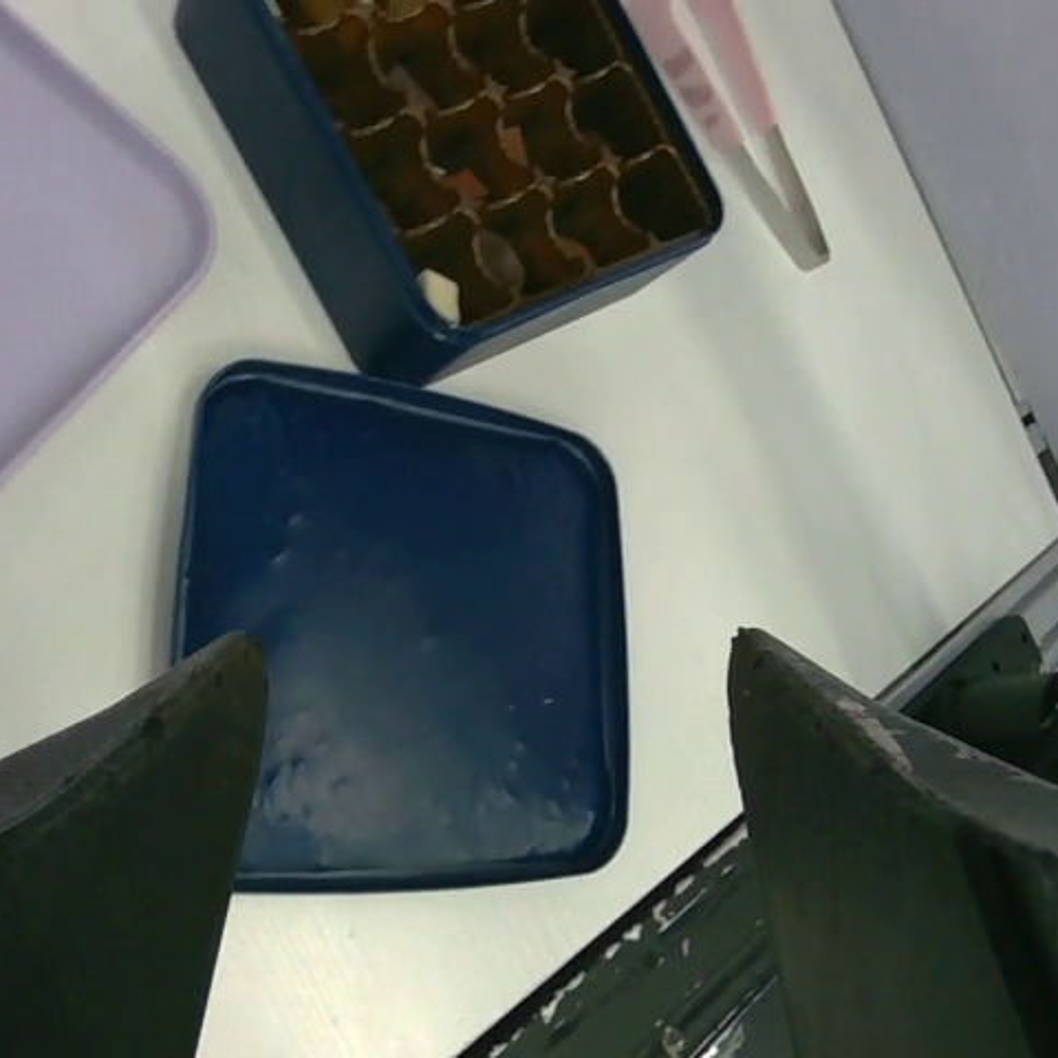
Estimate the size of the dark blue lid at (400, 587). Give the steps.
Actual span: about 19.2 cm
Edges: (400, 386), (400, 887)
Span in the image = 887 - 386 = 501 px
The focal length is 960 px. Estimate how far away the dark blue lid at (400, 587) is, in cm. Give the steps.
Depth = focal length * actual span / span in the image = 960 * 19.2 / 501 = 36.8 cm
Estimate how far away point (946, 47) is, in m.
0.682
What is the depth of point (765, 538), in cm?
48.7
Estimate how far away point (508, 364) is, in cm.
42.3
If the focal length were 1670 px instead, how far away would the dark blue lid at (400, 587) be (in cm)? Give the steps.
Depth = focal length * actual span / span in the image = 1670 * 19.2 / 501 = 64.0 cm
